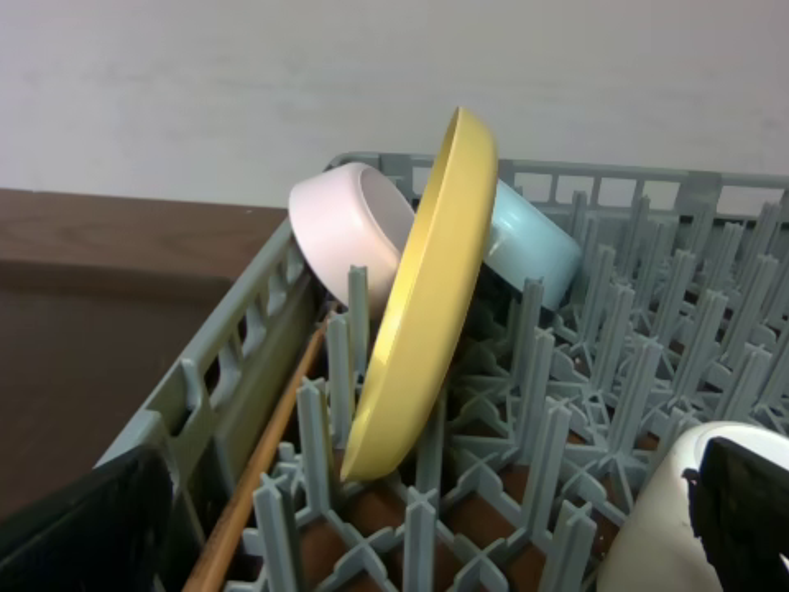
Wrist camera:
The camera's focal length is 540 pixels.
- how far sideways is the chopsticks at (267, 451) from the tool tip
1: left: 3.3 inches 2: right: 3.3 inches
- 1
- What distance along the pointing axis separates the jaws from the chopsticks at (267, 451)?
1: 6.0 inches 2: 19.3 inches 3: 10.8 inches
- 1
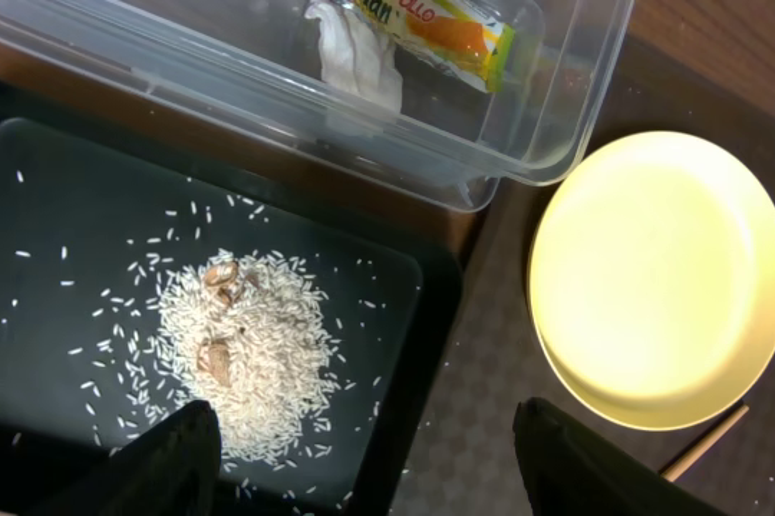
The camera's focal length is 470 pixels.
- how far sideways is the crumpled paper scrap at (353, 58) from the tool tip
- left: 0.2 inches
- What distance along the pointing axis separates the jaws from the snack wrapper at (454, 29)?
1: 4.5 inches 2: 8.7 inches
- 2
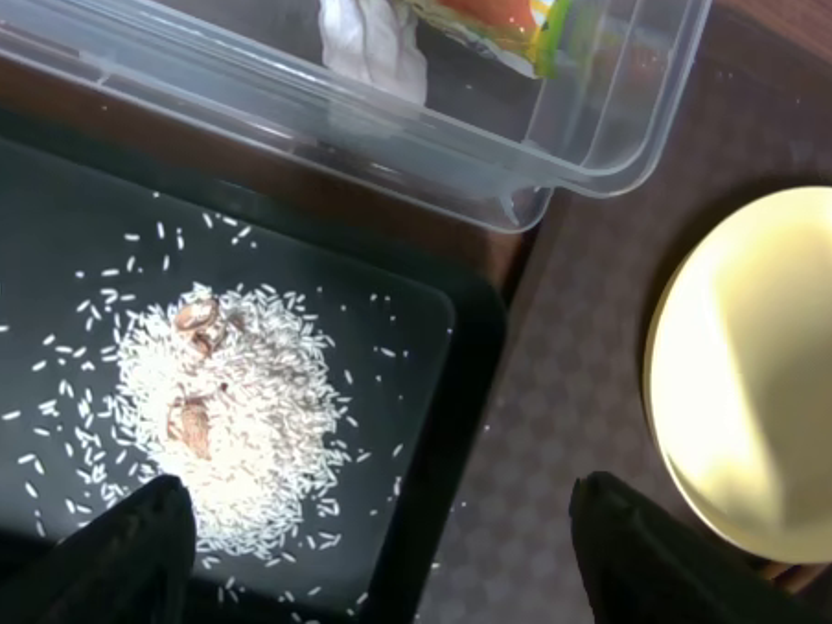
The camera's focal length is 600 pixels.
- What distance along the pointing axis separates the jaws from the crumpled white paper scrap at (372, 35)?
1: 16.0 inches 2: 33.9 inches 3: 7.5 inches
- 3
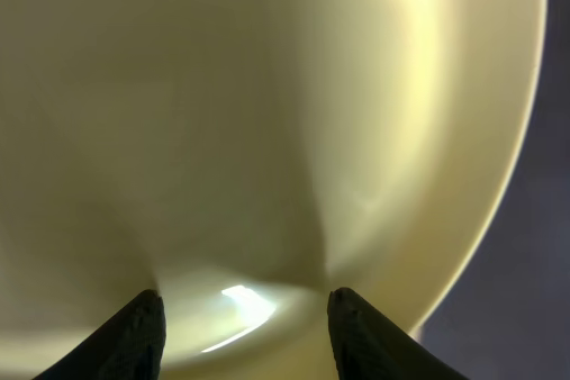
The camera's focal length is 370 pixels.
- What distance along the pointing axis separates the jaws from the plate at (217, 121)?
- 0.5 inches
